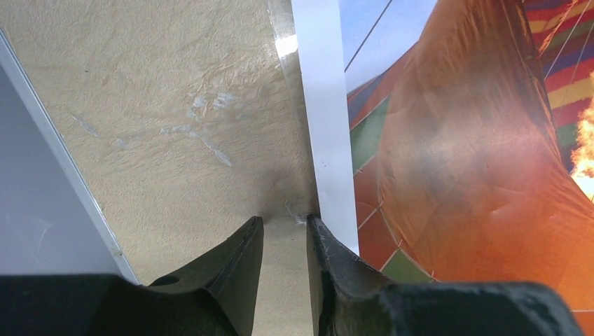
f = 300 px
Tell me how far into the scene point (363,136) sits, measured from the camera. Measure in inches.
5.0 inches.

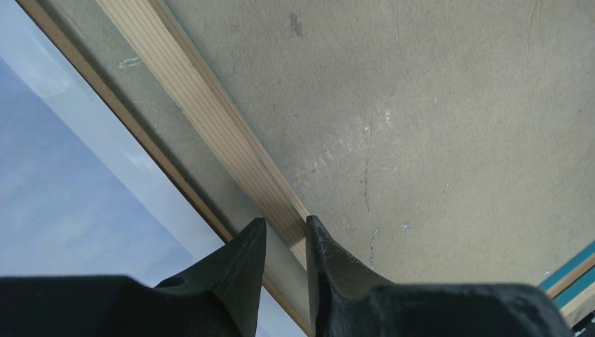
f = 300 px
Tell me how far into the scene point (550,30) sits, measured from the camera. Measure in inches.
7.2 inches.

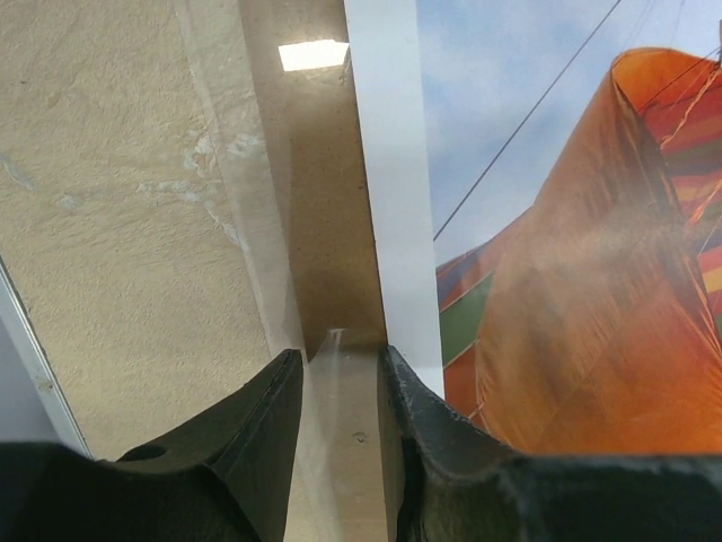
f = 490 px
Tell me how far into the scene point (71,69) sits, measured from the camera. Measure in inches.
5.0 inches.

